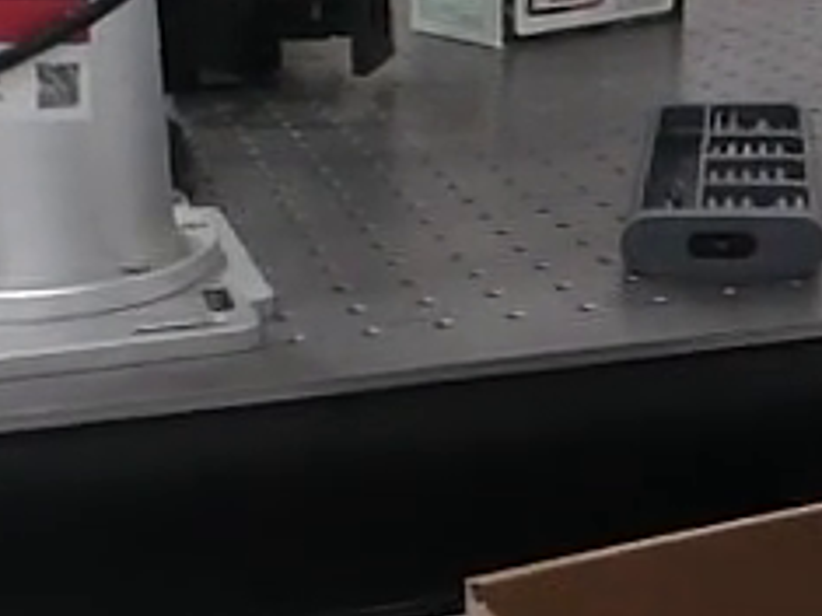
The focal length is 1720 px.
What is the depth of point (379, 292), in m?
0.594
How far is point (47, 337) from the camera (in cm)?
53.8
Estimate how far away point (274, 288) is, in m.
0.601
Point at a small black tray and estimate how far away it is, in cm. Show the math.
Location: (732, 187)
Edge pixels: (641, 196), (813, 196)
Size in pixels = 813 - 641 = 172 px
Actual size ≈ 5.9 cm
Distance = focal length · actual size / size in pixels = 1720 · 5.9 / 172 = 59.0 cm
